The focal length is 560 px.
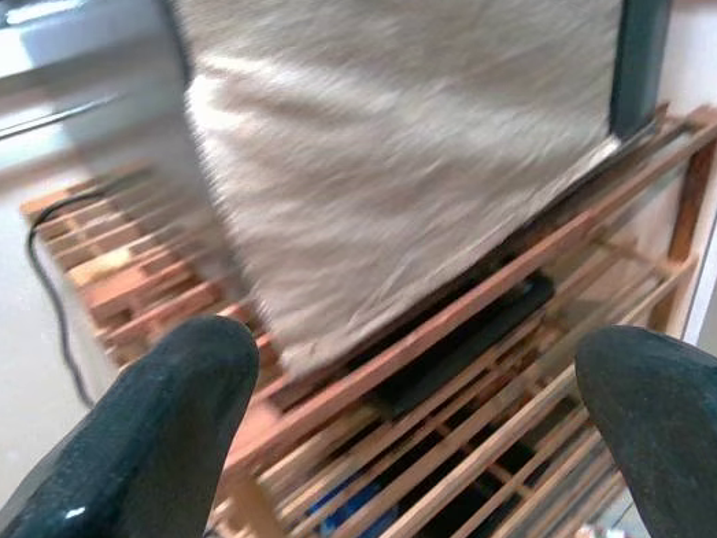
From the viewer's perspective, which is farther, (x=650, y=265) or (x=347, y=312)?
(x=650, y=265)

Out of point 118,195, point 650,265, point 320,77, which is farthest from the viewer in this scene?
point 650,265

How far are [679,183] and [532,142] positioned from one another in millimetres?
350

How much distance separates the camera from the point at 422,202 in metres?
0.311

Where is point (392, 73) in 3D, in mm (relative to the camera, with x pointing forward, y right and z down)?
(272, 17, -95)

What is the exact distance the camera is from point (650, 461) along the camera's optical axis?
7.9cm

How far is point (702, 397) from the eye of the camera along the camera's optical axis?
0.223ft

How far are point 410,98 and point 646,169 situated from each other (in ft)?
0.990

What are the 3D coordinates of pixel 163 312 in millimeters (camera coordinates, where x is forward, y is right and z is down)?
(419, -147, 33)

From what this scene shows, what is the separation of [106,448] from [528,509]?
651mm

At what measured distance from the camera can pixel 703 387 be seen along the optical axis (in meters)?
0.069

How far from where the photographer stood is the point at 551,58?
346 mm

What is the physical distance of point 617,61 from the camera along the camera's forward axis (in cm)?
40.6

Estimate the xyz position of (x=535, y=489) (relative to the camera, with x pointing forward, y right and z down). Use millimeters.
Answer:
(643, 211, 263)

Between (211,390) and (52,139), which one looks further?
(52,139)

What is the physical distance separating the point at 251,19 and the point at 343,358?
18.1cm

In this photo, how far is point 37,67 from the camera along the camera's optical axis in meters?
0.549

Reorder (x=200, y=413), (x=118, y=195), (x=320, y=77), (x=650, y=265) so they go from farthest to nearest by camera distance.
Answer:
(x=650, y=265) > (x=118, y=195) > (x=320, y=77) > (x=200, y=413)

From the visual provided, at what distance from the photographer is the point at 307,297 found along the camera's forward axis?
0.285m

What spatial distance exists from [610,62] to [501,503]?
47.4cm

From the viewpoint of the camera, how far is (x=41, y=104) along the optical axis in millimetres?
592

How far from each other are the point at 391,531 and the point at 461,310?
0.629 ft

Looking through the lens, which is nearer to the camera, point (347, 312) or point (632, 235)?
point (347, 312)
